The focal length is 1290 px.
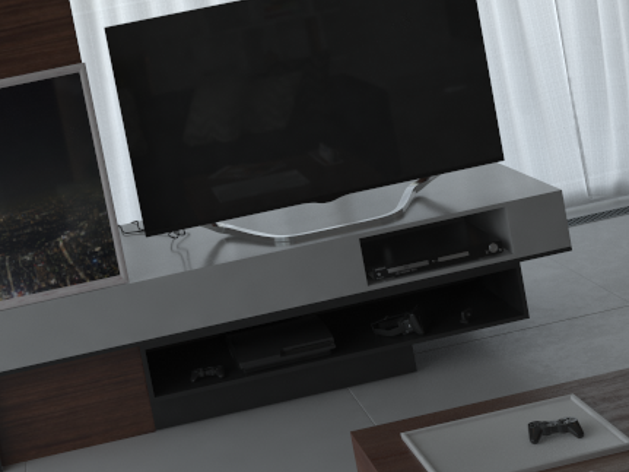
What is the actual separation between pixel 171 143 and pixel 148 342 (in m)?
0.64

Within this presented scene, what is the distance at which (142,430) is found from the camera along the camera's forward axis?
421 cm

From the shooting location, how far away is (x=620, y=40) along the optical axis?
5.86 metres

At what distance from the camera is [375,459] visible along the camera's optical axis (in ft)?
9.64

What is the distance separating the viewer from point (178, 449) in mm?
4056

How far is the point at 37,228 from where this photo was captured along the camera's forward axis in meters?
3.97

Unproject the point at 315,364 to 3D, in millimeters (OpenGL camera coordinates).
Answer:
(-2, -401, -4231)

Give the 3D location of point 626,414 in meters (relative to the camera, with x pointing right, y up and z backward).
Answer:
(0.66, -0.37, -2.97)

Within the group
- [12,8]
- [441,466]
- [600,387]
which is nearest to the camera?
[441,466]

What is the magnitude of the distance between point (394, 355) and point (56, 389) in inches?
43.2

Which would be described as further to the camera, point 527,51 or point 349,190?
point 527,51

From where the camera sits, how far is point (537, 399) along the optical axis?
3121mm

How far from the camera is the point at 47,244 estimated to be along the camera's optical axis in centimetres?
399

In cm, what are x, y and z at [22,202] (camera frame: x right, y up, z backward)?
(-90, 10, -395)

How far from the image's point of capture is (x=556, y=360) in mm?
4290

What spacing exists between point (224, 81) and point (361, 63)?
460 mm

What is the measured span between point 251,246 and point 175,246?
1.04 feet

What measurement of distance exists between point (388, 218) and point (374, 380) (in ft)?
1.72

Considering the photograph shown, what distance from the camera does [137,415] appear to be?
4.20 m

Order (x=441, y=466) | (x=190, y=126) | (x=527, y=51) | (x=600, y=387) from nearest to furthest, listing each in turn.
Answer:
(x=441, y=466)
(x=600, y=387)
(x=190, y=126)
(x=527, y=51)

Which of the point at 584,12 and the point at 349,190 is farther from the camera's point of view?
the point at 584,12

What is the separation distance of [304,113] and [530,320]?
1.11m

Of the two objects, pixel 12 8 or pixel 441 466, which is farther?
pixel 12 8
